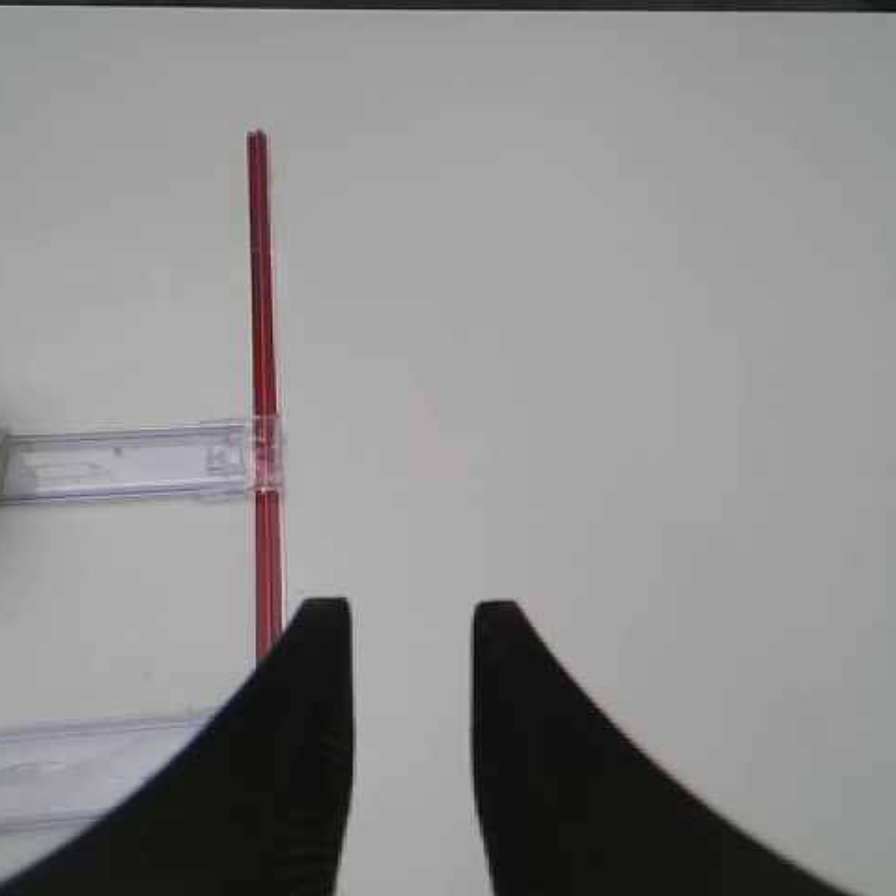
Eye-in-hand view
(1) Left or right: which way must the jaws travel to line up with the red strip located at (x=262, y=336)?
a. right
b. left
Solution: b
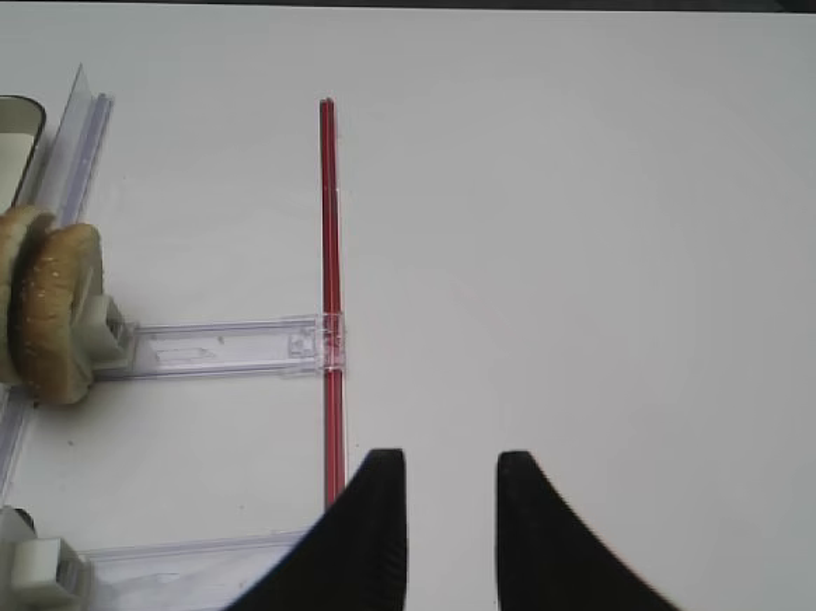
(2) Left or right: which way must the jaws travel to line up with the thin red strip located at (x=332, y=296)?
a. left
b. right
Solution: a
